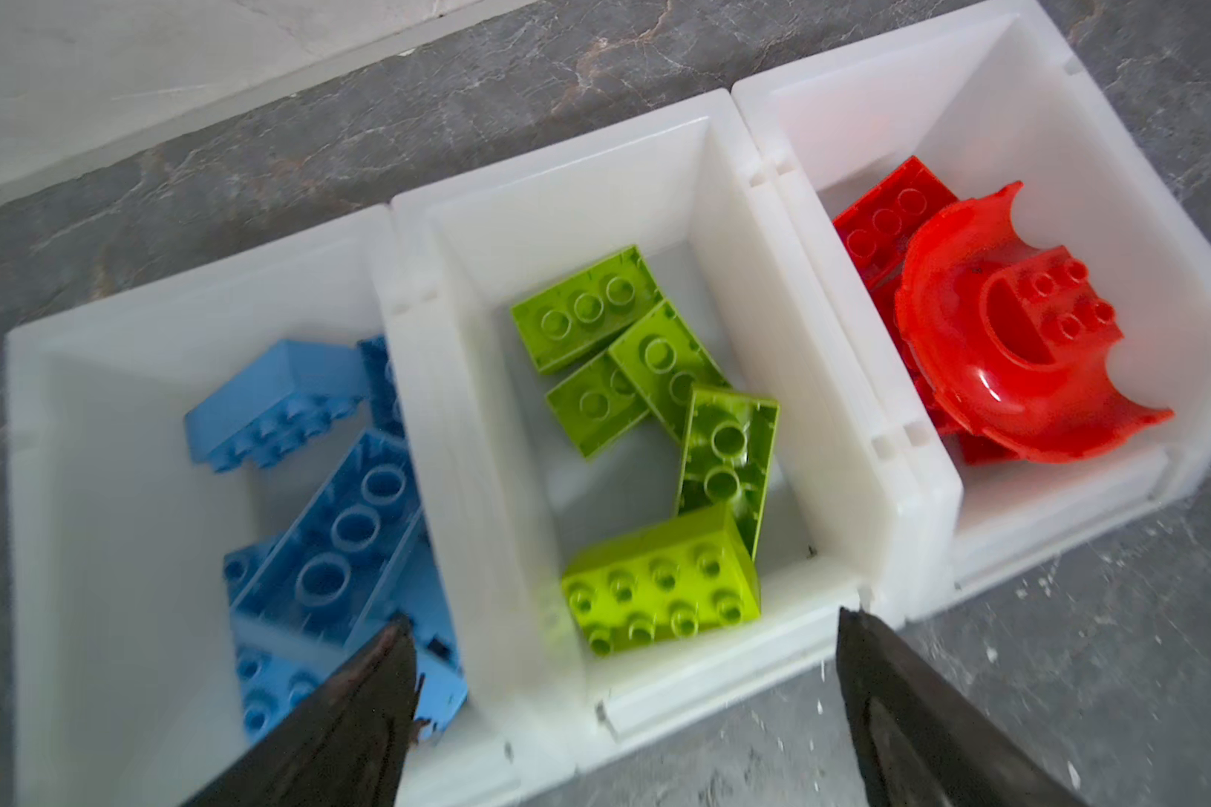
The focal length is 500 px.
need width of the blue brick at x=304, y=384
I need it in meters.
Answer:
0.035 meters
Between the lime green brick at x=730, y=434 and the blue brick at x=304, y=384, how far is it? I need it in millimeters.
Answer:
153 millimeters
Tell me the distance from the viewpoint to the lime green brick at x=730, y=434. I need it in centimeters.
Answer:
18.7 centimeters
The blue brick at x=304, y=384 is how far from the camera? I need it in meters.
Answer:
0.175 meters
